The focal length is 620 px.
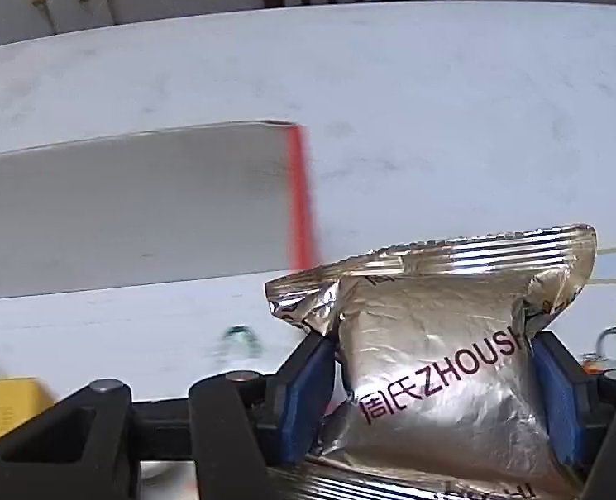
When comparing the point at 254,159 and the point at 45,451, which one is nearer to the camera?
the point at 45,451

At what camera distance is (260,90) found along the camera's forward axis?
475 mm

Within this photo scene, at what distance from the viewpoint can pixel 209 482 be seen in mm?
75

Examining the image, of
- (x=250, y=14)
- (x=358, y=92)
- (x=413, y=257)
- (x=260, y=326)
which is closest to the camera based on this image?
(x=413, y=257)

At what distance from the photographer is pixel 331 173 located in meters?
0.412

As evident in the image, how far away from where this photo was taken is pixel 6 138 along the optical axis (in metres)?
0.474

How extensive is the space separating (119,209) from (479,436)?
9.68 inches

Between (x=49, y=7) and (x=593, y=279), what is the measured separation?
2.952 ft

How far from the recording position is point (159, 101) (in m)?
0.479

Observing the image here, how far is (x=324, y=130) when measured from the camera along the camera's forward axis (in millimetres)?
438

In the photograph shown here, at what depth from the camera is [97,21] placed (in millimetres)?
1109

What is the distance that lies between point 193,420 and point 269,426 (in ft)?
0.049

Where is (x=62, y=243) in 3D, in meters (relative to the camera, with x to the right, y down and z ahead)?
(-0.141, -0.001, 0.335)

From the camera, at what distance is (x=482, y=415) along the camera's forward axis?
122mm

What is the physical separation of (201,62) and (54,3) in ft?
1.867

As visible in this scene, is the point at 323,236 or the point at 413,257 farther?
the point at 323,236

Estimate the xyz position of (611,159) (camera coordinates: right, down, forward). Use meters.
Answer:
(0.213, -0.063, 0.397)
